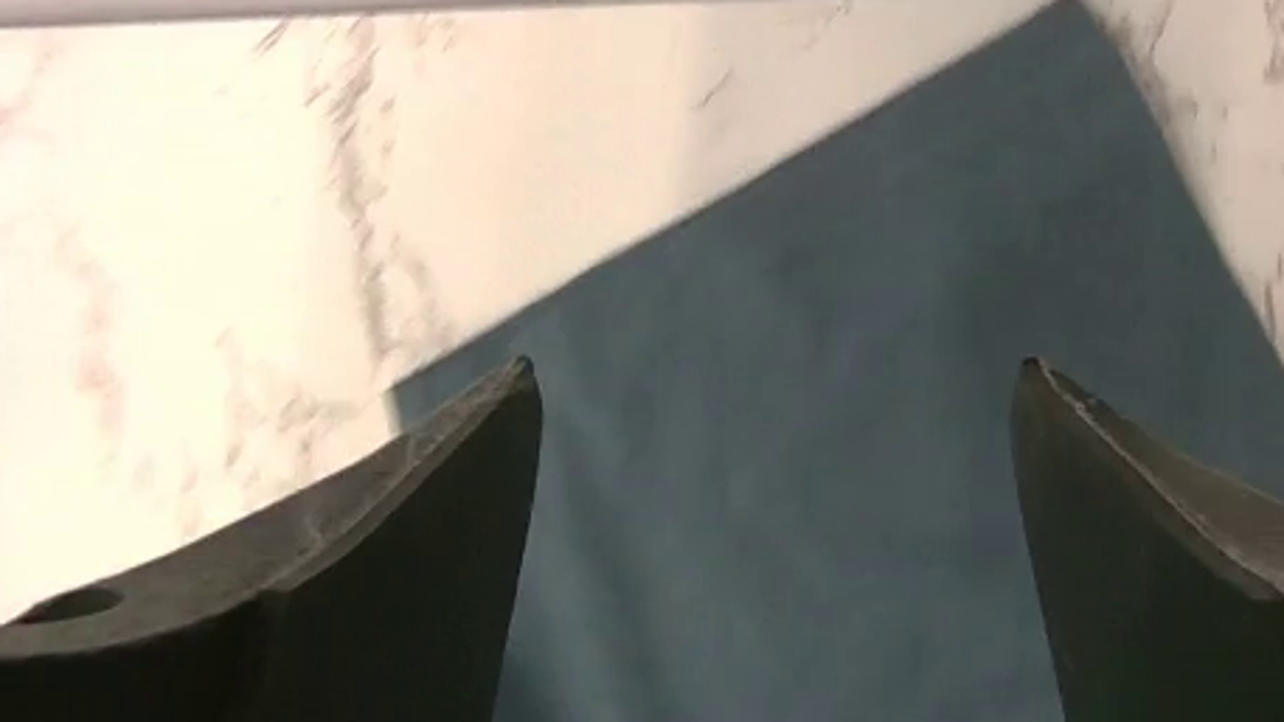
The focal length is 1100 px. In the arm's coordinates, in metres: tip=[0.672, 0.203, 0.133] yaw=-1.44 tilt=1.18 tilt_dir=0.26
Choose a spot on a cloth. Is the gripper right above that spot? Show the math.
Cloth: at (776, 692)
Spot straight below the gripper: (915, 466)
Offset right in the picture ~ -0.034 m
Offset up in the picture ~ -0.048 m
Picture right, in the arm's axes = (cos(yaw), sin(yaw)) = (cos(-1.44), sin(-1.44)) = (0.130, -0.991)
Picture up, in the arm's axes = (-sin(yaw), cos(yaw)) = (0.991, 0.130)
Move = offset right * picture right + offset up * picture up = -0.034 * (0.130, -0.991) + (-0.048) * (0.991, 0.130) = (-0.052, 0.027) m
Goal = tip + move = (0.672, 0.203) + (-0.052, 0.027) = (0.620, 0.230) m
Distance to move = sqrt((-0.052)**2 + 0.027**2) = 0.059 m
Lined up (within 0.02 m)? 0.059 >= 0.02, so no
